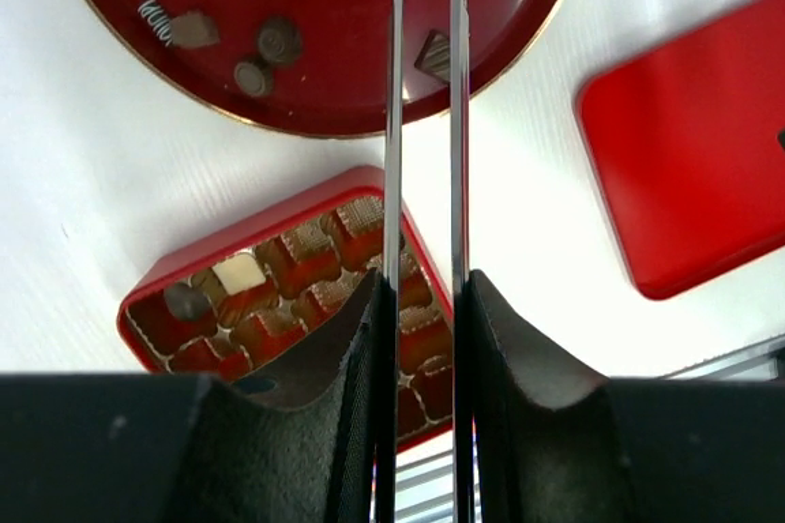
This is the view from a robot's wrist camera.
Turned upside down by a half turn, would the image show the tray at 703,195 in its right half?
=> No.
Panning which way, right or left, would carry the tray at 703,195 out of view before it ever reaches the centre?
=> Left.
